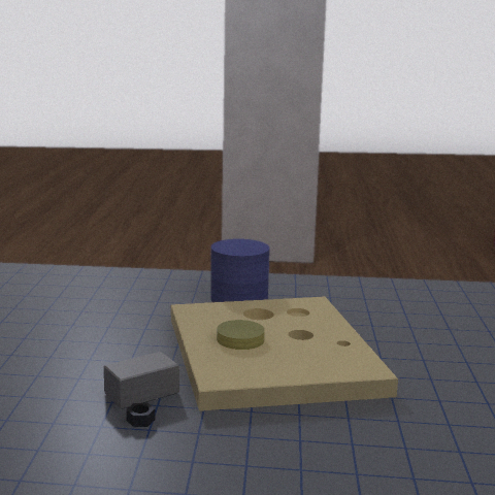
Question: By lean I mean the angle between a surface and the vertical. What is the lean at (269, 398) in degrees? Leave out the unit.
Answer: 0

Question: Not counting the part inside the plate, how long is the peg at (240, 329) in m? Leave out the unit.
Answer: 0.007

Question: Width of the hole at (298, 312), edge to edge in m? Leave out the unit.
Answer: 0.015

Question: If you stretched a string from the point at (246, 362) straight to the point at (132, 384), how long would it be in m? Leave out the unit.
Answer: 0.070

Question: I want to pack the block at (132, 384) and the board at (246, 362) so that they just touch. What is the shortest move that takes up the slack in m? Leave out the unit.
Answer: 0.008

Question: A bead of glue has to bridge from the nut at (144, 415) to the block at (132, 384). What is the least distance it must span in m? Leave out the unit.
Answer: 0.008

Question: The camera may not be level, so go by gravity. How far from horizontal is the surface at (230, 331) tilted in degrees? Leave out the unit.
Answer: 1

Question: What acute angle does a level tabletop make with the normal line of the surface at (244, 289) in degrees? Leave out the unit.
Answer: 0

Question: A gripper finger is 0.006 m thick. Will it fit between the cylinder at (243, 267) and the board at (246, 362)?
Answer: yep

